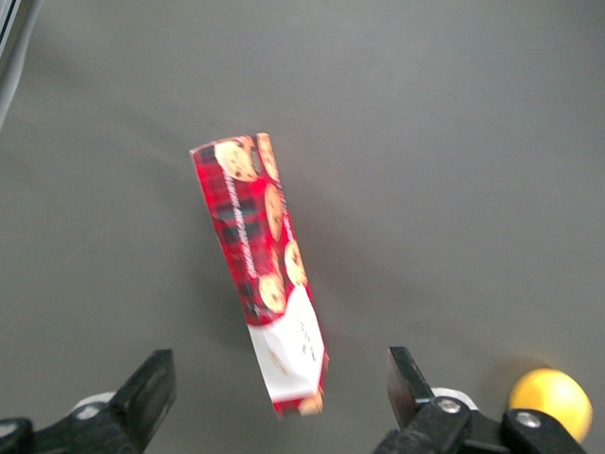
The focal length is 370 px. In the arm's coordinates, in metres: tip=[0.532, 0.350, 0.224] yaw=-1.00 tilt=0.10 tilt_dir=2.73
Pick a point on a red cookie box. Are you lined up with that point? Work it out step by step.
Red cookie box: pixel (265, 265)
Going straight down, the gripper lands at: (310, 234)
Gap right in the image ≈ -0.029 m
Gap up in the image ≈ -0.003 m
Image right, in the arm's axes = (cos(yaw), sin(yaw)) = (cos(-1.00), sin(-1.00)) = (0.540, -0.841)
Image up, in the arm's axes = (-sin(yaw), cos(yaw)) = (0.841, 0.540)
Move = gap right × image right + gap up × image up = -0.029 × (0.540, -0.841) + (-0.003) × (0.841, 0.540) = (-0.018, 0.023) m
New position = tip + move = (0.532, 0.350) + (-0.018, 0.023) = (0.514, 0.373) m
Length of the move = √((-0.018)² + 0.023²) = 0.029 m
Lined up (within 0.02 m)? 0.029 ≥ 0.02, so no
